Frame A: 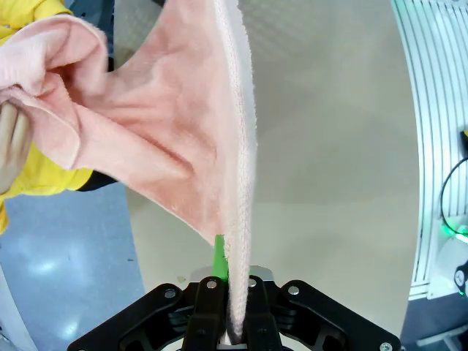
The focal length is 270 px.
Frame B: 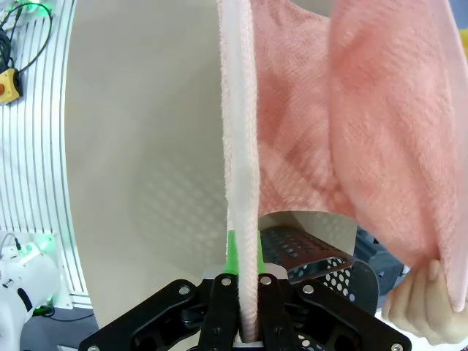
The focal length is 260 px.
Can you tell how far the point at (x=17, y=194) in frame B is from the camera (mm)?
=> 551mm
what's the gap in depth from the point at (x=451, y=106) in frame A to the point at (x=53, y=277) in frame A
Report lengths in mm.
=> 1316mm
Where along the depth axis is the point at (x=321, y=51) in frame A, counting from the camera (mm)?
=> 424mm
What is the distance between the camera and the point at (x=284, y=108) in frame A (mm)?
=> 452mm
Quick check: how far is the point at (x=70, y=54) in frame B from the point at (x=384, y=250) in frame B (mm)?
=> 1418mm
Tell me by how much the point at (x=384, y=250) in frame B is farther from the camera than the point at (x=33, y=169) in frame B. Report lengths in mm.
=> 588mm
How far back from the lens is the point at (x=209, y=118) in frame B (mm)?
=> 459mm
